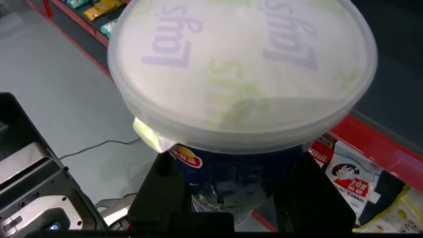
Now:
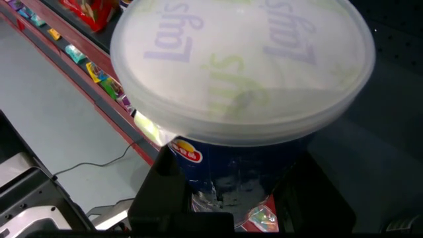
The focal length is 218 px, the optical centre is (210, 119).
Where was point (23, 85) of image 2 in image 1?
[52, 68]
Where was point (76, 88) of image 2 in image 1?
[101, 72]
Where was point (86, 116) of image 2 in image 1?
[112, 98]
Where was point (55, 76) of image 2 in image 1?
[81, 60]
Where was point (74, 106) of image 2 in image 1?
[100, 88]
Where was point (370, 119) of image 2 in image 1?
[414, 59]
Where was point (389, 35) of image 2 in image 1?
out of view
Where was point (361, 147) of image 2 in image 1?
[407, 78]
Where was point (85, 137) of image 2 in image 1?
[110, 117]
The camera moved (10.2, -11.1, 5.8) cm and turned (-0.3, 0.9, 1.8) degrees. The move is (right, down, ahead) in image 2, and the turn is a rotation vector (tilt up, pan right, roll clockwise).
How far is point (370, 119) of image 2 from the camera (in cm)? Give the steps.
Same point in image 1: (414, 59)
Lens distortion: small
Corrected for the turn = (414, 59) rotated by (0.3, -0.9, -1.8) degrees = (406, 52)
Parallax in y = 52 - 119 = -67 px
Pixels from centre = 52 - 119 = -67 px
Depth = (focal length × move down - pixels from centre × move ahead) / parallax = (218 × (-11.1) - (-67) × 5.8) / (-67) = (-2419.8 - (-388.6)) / (-67) = -2031.2 / (-67) = 30.3 cm
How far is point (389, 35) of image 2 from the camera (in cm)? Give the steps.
Same point in image 1: out of view, so can't triangulate
Estimated depth ≈ 33.1 cm
